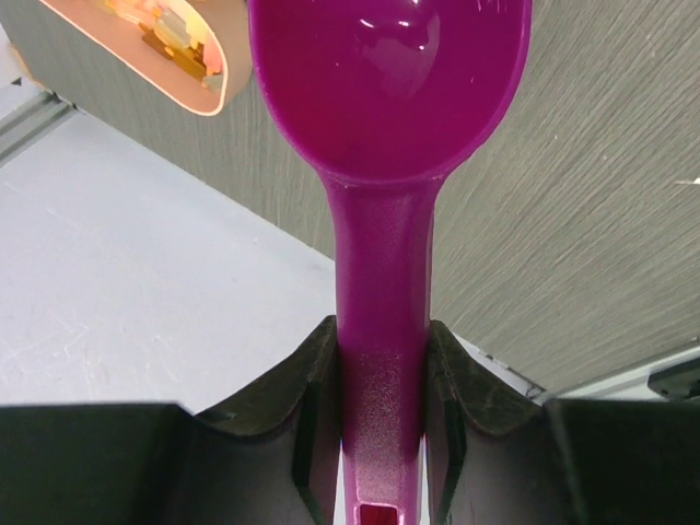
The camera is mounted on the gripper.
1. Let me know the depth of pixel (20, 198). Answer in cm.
Pixel (20, 198) sits about 60 cm away.
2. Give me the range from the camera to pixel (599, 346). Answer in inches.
I'd say 16 in.
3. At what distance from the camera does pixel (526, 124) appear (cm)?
Its depth is about 27 cm.
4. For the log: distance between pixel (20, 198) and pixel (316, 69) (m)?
Just about 0.63 m.
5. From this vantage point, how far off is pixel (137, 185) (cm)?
63 cm or so.
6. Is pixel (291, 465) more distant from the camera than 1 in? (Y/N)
Y
